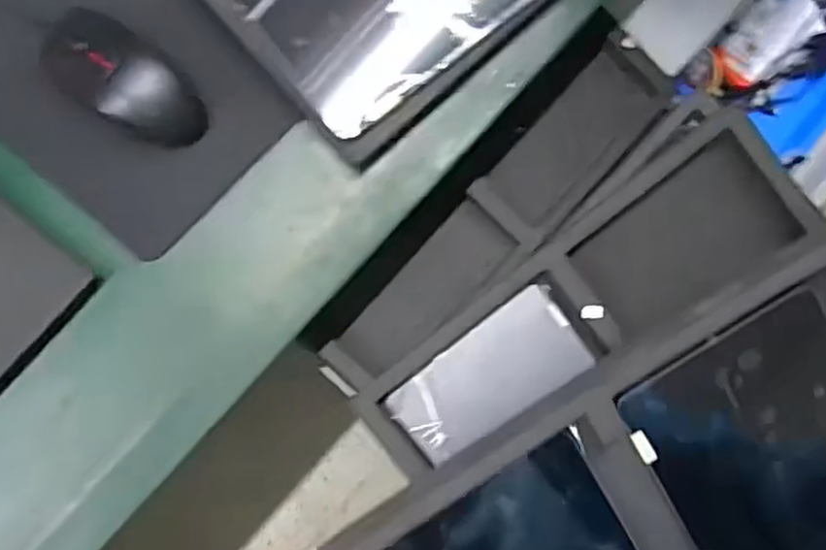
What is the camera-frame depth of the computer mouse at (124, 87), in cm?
50.7
